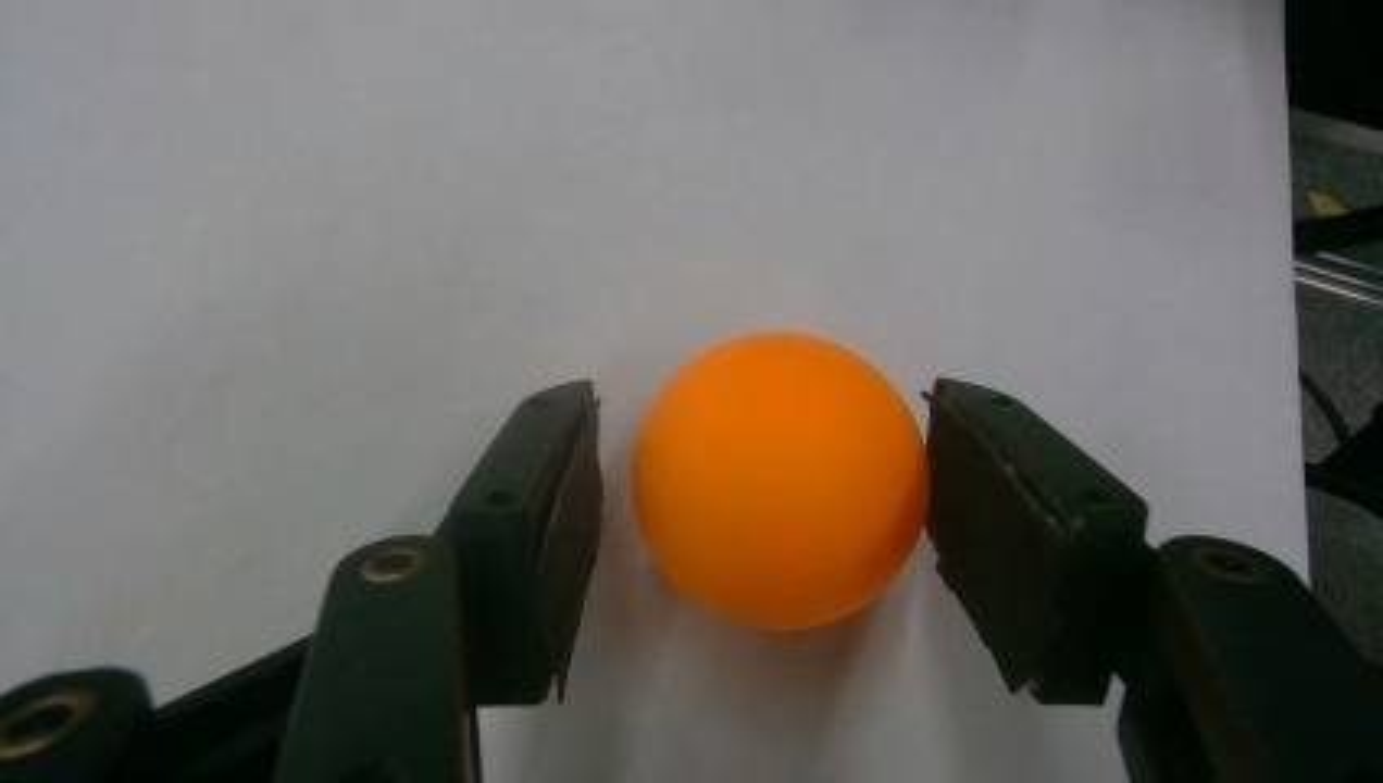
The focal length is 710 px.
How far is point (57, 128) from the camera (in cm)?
15.1
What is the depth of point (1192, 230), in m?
0.161
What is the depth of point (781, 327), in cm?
13.8
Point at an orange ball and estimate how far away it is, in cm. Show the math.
Position in the image: (781, 455)
Opposite edges: (781, 334), (781, 628)
Apparent size = 628 - 334 = 294 px
Physical size ≈ 3.8 cm
Distance = focal length × physical size / apparent size = 710 × 3.8 / 294 = 9.2 cm
